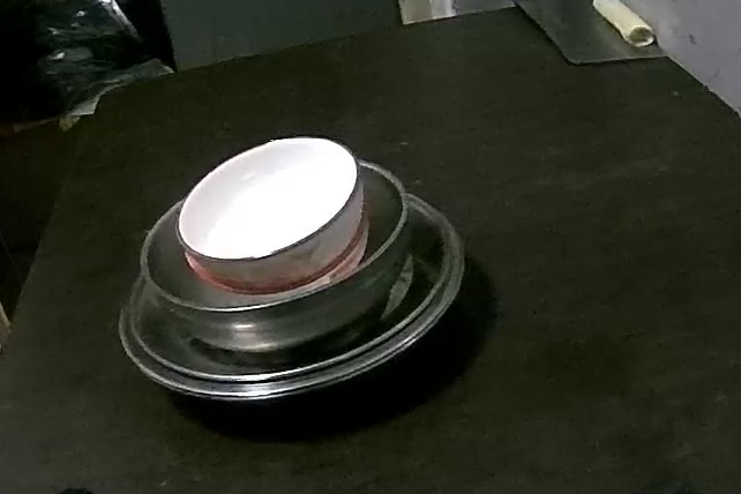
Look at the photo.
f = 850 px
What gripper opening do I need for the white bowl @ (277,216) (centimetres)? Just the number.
8.0
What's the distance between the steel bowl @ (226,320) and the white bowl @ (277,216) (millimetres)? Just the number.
49
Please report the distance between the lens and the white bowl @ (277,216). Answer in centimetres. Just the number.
36.0
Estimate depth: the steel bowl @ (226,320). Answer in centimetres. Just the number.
34.5
